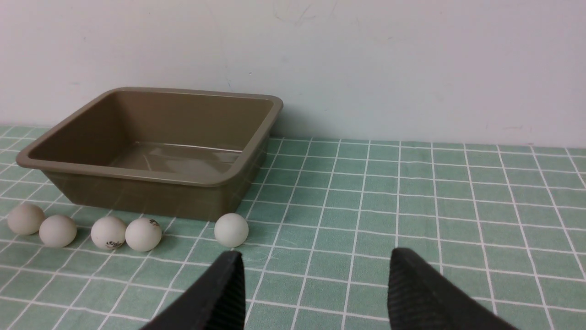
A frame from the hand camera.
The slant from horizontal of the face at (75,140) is 83 deg.
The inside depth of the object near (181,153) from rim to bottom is 0.09m.
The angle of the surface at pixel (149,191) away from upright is 14 deg.
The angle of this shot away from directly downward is 56 deg.
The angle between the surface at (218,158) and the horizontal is 0 deg.
